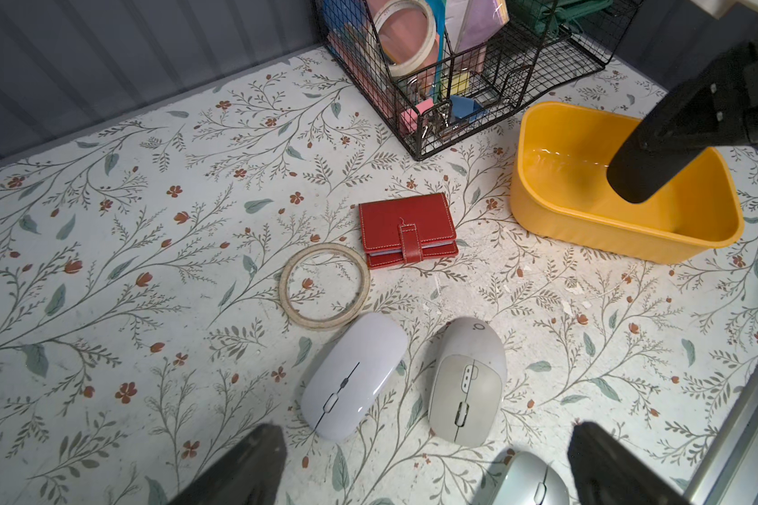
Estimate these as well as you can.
Relative to the gripper, the yellow storage box at [598, 229] is on the right.
The lateral shift required before the jaws line up with the white mouse at [354, 374] is 0.060 m to the left.
Moving straight along its axis, the tool tip reaches the level of the white mouse at [354, 374] after 0.134 m.
Looking down the gripper's axis, the fingertips are behind the yellow storage box at [598, 229] by 0.244 m.
